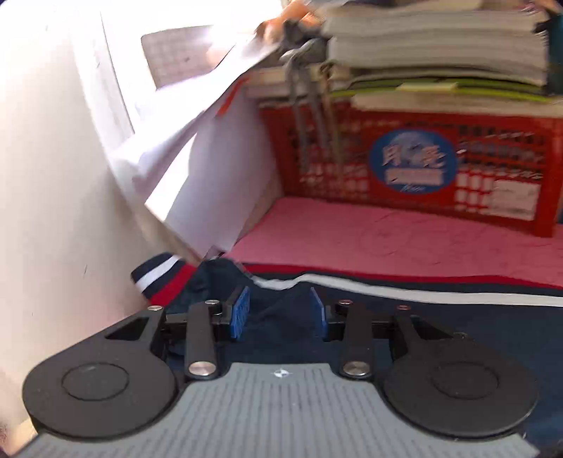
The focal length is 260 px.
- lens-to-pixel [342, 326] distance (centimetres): 9.5
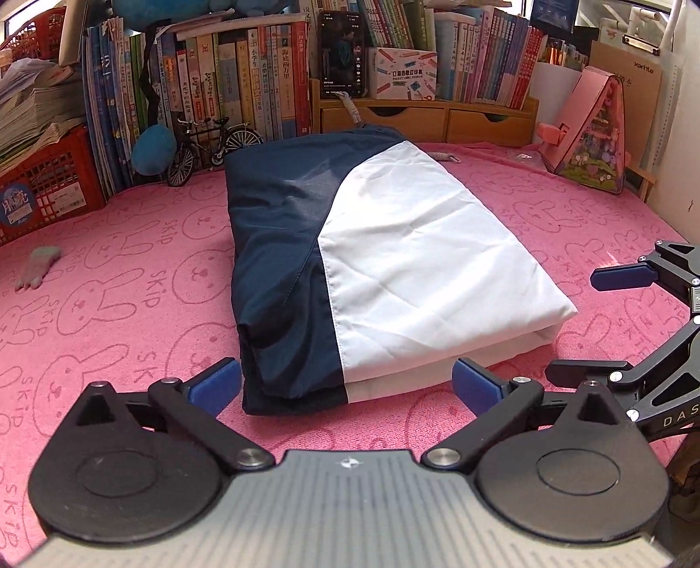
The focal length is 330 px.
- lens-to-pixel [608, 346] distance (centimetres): 21.4
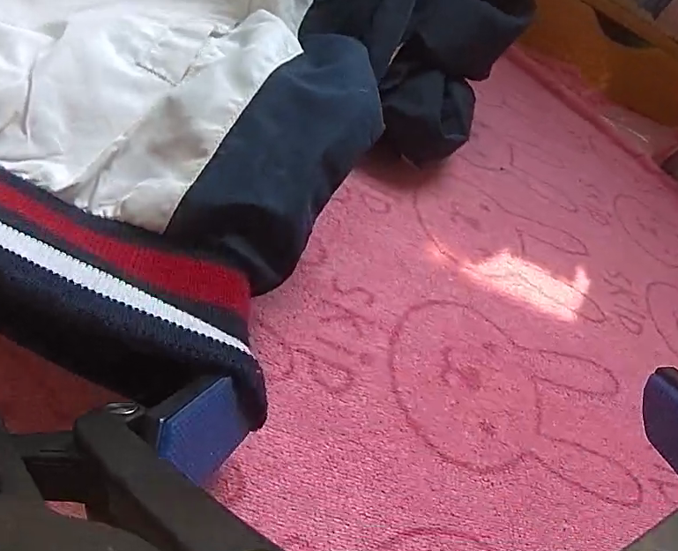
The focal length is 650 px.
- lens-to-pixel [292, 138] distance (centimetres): 20.2
